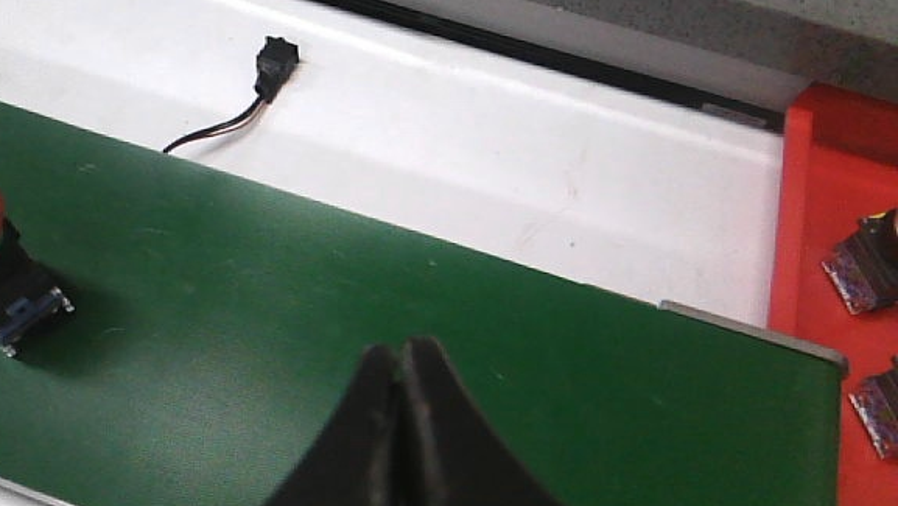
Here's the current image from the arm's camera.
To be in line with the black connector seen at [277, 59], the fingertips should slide 7.1 centimeters left.
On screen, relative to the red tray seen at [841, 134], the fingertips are lower.
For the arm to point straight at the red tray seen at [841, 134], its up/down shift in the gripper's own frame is 5.0 centimeters down.
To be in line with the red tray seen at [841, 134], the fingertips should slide 25.1 centimeters right.
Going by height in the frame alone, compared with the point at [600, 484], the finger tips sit higher.
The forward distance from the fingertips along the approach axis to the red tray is 31.7 centimeters.
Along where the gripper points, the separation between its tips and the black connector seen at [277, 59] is 35.4 centimeters.
